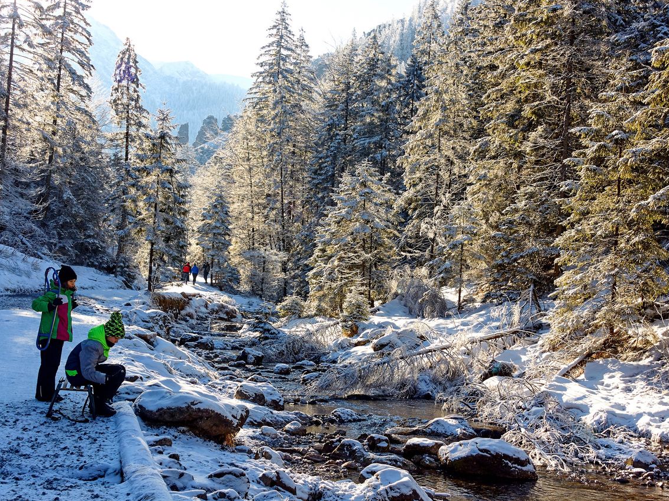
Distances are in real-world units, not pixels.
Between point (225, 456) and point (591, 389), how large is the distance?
8779mm

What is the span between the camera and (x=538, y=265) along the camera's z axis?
620 inches

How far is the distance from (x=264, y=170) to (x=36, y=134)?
16.6m

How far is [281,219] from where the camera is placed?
3679 cm

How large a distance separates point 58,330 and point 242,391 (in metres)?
5.35

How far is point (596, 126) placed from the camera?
13030mm

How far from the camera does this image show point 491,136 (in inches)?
756

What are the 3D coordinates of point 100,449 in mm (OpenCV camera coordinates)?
(-2619, 2235, 5153)

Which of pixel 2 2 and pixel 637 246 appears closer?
pixel 637 246

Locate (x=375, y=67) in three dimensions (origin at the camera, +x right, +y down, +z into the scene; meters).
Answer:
(3.42, -15.00, 36.86)

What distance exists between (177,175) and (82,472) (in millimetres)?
30422

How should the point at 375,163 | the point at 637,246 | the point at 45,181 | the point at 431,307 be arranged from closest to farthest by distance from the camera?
the point at 637,246, the point at 431,307, the point at 45,181, the point at 375,163

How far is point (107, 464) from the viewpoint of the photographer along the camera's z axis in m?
4.78

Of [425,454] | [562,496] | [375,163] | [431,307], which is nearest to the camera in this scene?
[562,496]

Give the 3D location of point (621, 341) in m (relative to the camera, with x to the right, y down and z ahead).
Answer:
(7.50, 2.36, 11.53)

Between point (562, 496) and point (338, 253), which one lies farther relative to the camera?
point (338, 253)

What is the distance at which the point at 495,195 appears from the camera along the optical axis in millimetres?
18283

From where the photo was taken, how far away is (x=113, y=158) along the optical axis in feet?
121

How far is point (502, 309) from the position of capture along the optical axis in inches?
591

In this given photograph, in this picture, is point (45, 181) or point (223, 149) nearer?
point (45, 181)

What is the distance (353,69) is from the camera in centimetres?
3889

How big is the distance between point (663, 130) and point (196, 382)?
1287 cm

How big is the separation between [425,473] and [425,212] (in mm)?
18012
